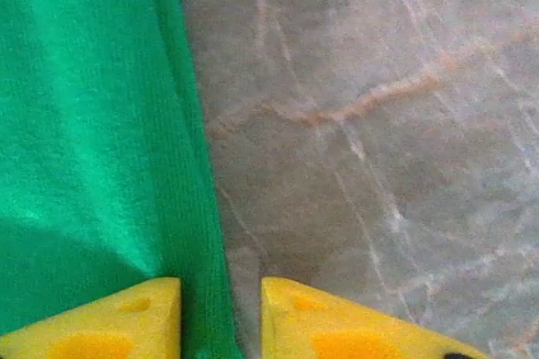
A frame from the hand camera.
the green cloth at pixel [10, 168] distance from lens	9 cm
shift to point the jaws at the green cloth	left 4 cm / up 2 cm
